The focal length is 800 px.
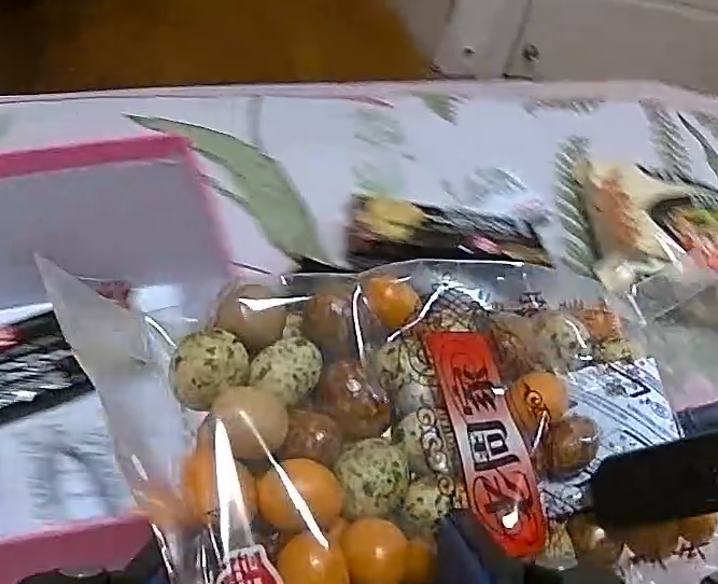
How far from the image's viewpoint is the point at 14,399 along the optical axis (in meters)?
0.376

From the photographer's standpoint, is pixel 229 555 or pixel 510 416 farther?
pixel 510 416

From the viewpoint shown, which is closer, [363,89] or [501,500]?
[501,500]

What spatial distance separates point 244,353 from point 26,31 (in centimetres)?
147.4

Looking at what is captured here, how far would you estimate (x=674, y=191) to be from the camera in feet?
1.838

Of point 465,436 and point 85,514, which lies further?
point 85,514

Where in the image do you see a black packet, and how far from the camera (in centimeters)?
(447, 230), 47.8 centimeters

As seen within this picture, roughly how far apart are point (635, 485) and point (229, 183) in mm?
409

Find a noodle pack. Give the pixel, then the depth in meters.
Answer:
(702, 246), 0.502 meters

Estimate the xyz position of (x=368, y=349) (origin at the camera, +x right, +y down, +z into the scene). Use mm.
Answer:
(2, 13, 185)

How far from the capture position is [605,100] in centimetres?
71.0

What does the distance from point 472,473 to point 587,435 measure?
3.4cm

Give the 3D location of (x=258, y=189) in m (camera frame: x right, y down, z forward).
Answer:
(-0.066, -0.069, 0.531)

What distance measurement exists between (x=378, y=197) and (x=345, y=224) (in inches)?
1.54

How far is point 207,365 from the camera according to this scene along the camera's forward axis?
0.560 ft

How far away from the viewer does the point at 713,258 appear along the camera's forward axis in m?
0.497

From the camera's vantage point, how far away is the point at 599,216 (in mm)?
539

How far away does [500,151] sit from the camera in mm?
611

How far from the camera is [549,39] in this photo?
5.058ft
